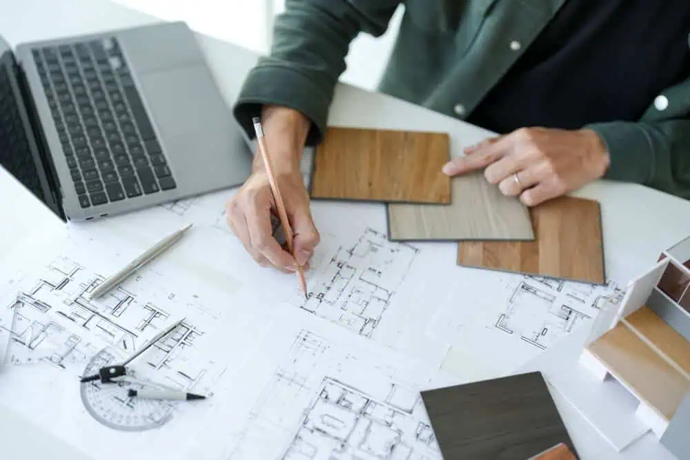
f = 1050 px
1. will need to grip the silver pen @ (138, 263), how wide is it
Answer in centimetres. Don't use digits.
One centimetre
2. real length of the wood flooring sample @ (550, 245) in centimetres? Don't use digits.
Fifteen centimetres
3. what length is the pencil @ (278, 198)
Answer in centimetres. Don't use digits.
Eighteen centimetres
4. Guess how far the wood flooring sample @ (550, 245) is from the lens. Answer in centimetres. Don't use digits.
One hundred six centimetres
